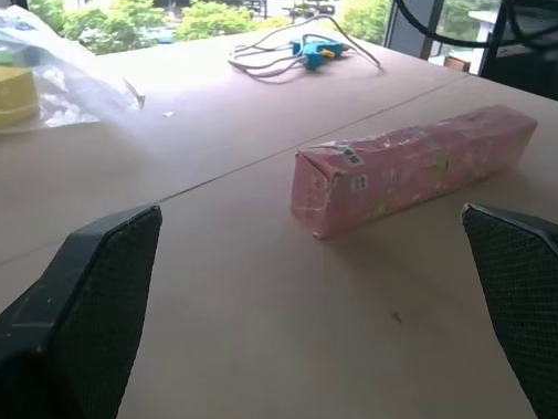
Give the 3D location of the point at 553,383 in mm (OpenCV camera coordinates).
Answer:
(43, 28, 69)

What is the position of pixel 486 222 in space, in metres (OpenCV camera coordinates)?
(0.044, 0.003, 0.091)

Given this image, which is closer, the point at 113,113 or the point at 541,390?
the point at 541,390

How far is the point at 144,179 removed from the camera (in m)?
0.346

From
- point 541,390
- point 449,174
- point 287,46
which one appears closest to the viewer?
point 541,390

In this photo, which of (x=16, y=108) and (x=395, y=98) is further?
(x=395, y=98)

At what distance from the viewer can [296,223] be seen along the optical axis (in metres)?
0.312

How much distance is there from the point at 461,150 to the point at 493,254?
276mm

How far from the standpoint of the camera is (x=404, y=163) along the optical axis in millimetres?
308

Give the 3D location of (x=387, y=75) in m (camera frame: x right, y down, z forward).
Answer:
(0.160, -0.198, 0.641)

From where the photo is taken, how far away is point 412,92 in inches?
23.17

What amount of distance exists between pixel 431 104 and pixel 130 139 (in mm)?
372

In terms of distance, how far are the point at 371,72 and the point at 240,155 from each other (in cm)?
34.7

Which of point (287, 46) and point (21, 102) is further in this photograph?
point (287, 46)

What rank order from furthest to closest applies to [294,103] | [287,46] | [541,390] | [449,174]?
[287,46] > [294,103] > [449,174] > [541,390]

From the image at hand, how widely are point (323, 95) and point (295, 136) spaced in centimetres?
13.7

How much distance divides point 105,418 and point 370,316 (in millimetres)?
194

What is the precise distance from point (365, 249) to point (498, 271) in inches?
8.20

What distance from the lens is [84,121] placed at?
1.408 feet

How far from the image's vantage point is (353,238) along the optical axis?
11.95 inches

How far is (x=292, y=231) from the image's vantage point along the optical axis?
0.304 m

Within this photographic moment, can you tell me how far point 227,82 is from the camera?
22.24 inches

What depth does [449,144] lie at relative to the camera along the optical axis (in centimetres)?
33.4
